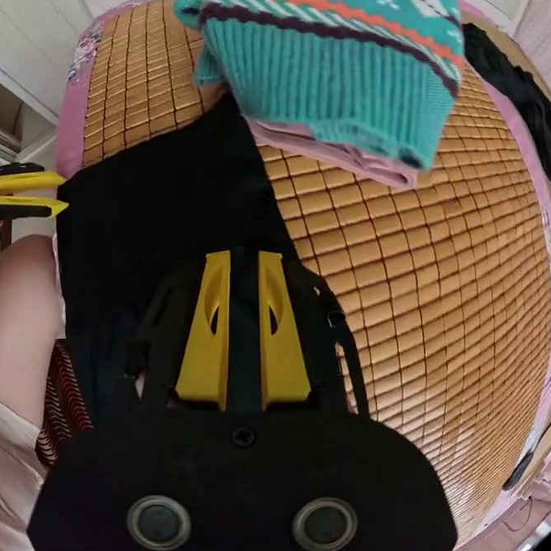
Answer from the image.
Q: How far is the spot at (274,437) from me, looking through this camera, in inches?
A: about 1.9 in
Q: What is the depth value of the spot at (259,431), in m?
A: about 0.049 m
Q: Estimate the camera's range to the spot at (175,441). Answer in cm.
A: about 4.4 cm
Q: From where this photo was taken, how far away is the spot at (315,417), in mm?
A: about 53 mm
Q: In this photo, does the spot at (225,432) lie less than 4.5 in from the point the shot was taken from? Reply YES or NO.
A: YES
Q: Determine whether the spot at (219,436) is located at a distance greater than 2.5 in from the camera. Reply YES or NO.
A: NO
